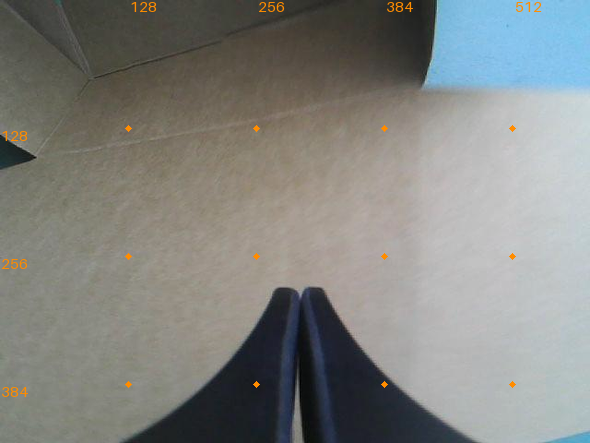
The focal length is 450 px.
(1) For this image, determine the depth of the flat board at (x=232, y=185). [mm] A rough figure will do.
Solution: 332 millimeters
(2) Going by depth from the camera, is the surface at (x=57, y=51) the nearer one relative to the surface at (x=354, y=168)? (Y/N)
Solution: N
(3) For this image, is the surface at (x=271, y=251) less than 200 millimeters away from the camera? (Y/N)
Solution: N
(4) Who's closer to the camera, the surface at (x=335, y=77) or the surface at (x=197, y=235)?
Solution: the surface at (x=197, y=235)
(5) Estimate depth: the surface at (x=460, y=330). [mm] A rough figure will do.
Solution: 265 millimeters
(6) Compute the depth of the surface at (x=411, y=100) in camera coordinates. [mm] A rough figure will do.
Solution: 389 millimeters
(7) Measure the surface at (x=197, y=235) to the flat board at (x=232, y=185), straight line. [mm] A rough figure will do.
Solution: 48 millimeters
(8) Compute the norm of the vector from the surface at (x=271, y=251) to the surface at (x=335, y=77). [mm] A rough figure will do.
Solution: 187 millimeters
